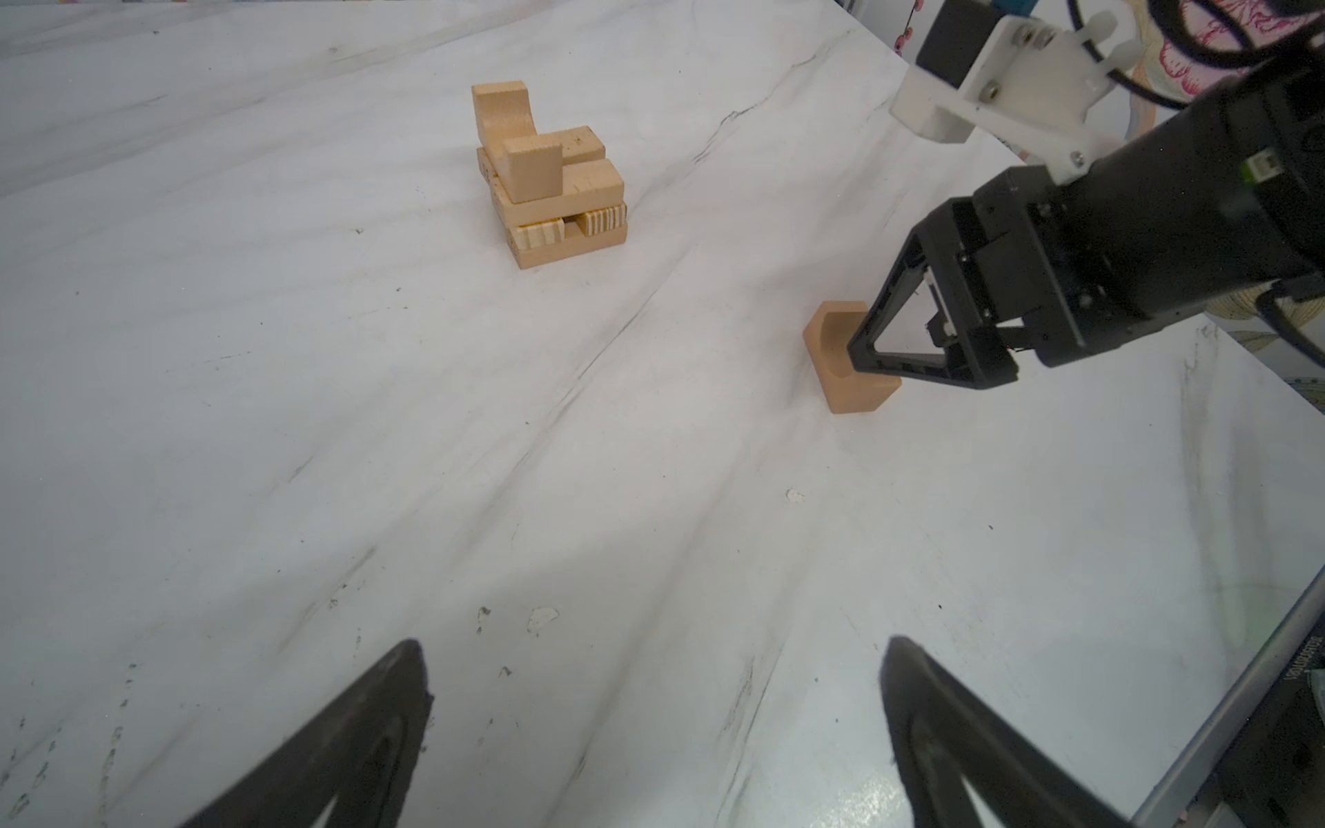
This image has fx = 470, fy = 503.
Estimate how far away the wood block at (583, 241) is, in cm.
31.2
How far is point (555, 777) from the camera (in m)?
0.17
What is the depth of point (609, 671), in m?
0.19
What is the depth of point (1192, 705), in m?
0.23
